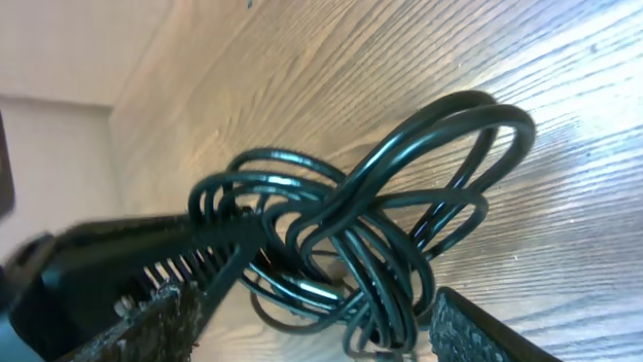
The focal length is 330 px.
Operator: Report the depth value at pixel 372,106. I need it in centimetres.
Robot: 30.6 cm
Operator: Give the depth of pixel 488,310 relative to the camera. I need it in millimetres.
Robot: 251 mm
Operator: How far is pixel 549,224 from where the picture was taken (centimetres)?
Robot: 22.1 cm
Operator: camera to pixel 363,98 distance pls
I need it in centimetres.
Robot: 31.2 cm
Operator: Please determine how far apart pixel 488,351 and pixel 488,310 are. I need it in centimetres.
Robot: 21.7 cm
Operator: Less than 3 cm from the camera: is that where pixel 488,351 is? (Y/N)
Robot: N
